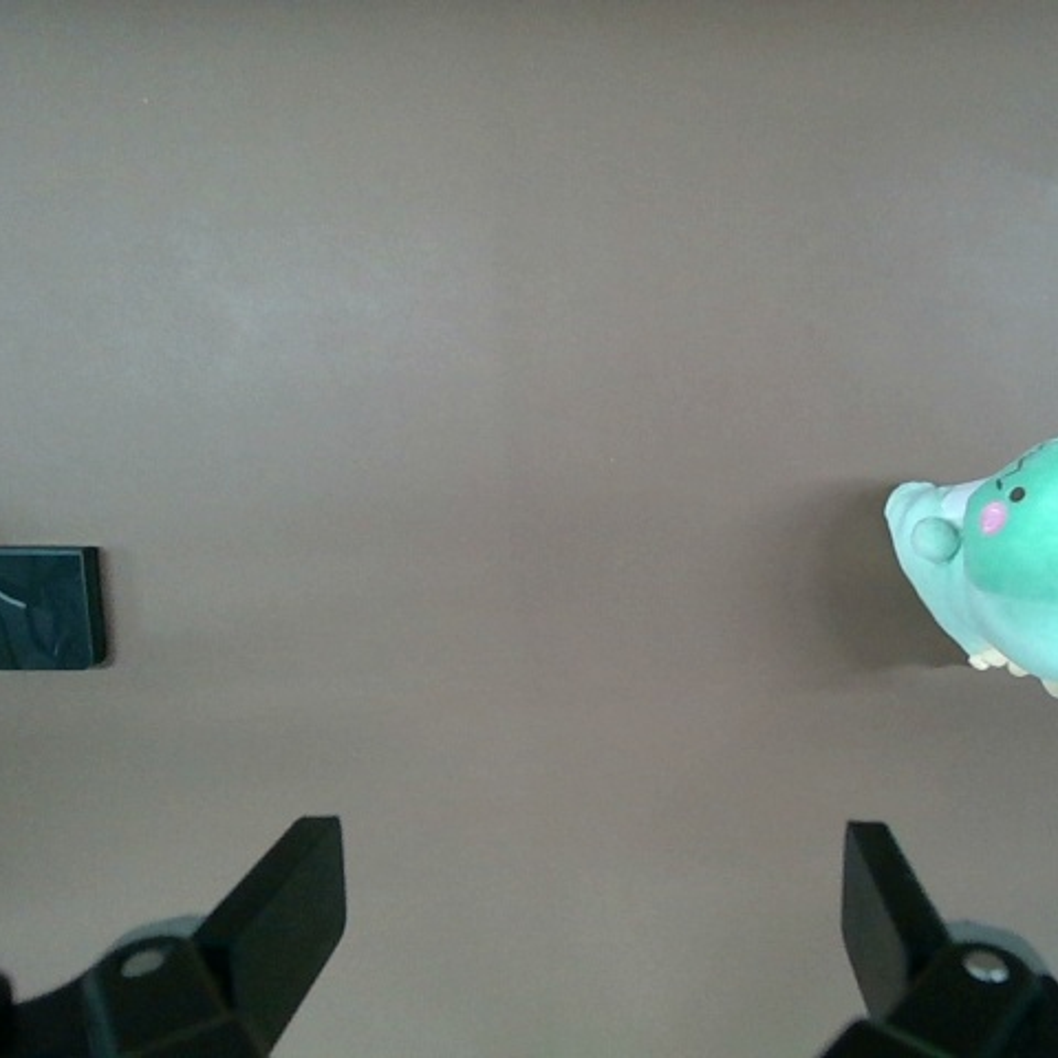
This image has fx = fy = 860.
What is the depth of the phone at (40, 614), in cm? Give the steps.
True size ≈ 8.3 cm
Edges: (40, 547), (40, 668)
Size in the image = 668 - 547 = 121 px
Depth = focal length · true size / size in the image = 860 · 8.3 / 121 = 59.0 cm
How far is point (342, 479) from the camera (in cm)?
56.9
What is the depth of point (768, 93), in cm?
53.3
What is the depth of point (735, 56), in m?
0.53
